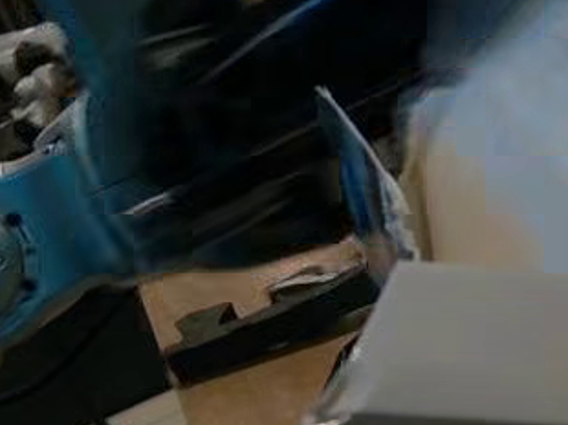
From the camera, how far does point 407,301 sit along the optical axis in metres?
0.073

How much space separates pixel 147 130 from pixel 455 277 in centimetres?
8.9

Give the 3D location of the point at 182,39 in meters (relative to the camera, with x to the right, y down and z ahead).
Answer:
(-0.018, -0.032, 0.142)

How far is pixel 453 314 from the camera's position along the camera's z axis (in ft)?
0.228

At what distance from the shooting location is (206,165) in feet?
0.482

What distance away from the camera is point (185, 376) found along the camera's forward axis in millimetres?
399

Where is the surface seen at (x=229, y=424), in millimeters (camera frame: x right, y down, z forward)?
(-25, 101, 357)

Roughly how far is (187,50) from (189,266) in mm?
52

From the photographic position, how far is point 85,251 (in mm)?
216

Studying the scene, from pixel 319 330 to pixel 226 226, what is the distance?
23.9cm

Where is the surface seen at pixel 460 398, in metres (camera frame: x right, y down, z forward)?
(0.014, 0.015, 0.059)

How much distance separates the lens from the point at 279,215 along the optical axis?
15.2 centimetres

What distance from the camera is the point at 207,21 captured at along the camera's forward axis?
139 millimetres

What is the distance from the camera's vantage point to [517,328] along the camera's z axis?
0.219 ft

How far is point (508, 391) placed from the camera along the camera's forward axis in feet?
0.193

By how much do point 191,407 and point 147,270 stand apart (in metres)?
0.212

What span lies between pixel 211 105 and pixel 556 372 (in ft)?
0.309
